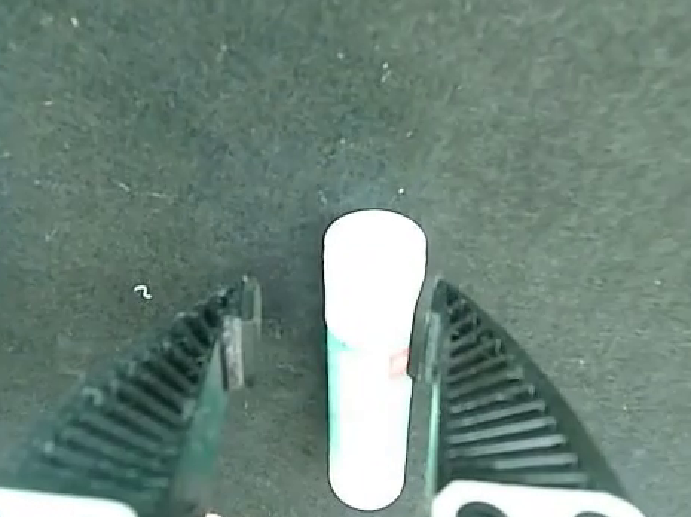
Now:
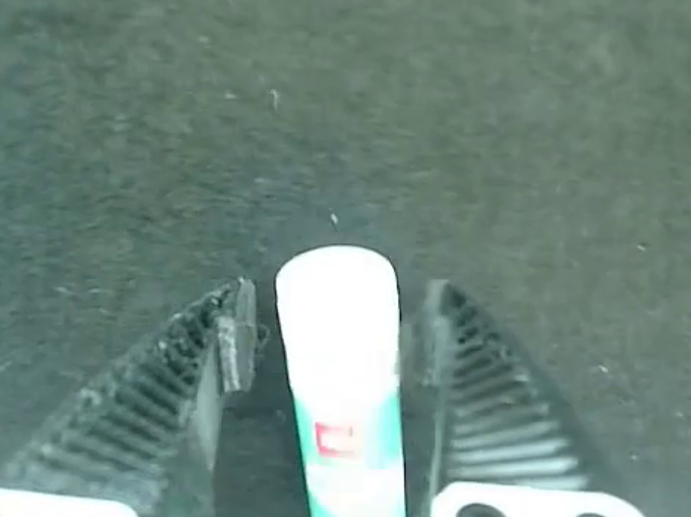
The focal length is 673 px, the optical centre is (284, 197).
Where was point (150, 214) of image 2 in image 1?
[224, 139]
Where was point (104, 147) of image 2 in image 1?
[195, 65]
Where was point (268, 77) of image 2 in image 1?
[381, 41]
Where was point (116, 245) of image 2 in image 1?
[183, 158]
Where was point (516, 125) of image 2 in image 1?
[606, 149]
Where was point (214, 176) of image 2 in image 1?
[297, 120]
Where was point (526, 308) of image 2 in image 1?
[546, 302]
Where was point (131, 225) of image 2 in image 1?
[203, 143]
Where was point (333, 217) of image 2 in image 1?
[399, 186]
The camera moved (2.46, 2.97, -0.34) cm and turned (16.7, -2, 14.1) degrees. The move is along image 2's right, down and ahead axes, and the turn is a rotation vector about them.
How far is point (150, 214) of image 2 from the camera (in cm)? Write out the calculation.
Match in image 1: (224, 139)
Lens distortion: small
Without the rotation = (224, 139) rotated by (-16.7, 2, -14.1) degrees = (259, 349)
Shift in y = 349 - 214 = 135 px
Pixels from centre = 349 - 197 = 152 px
Depth = (focal length * move down - pixels from centre * move ahead) / shift = (673 * 2.97 - 152 * (-0.34)) / 135 = (1998.81 - (-51.68)) / 135 = 2050.49 / 135 = 15.2 cm
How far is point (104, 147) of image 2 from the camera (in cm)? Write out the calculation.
Match in image 1: (195, 65)
Lens distortion: small
Without the rotation = (195, 65) rotated by (-16.7, 2, -14.1) degrees = (214, 284)
Shift in y = 284 - 147 = 137 px
Pixels from centre = 284 - 197 = 87 px
Depth = (focal length * move down - pixels from centre * move ahead) / shift = (673 * 2.97 - 87 * (-0.34)) / 137 = (1998.81 - (-29.58)) / 137 = 2028.39 / 137 = 14.8 cm
